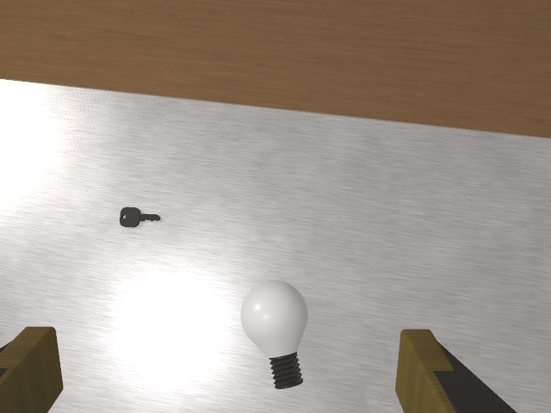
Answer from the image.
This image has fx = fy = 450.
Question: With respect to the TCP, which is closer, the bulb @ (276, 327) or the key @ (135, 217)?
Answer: the bulb

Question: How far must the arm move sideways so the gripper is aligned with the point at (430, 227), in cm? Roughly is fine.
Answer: right 16 centimetres

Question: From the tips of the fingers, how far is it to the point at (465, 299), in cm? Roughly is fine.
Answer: about 36 centimetres

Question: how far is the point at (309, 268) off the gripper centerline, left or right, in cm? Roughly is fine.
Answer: right 5 centimetres

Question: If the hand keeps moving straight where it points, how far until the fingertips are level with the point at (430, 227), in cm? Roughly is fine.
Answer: about 31 centimetres

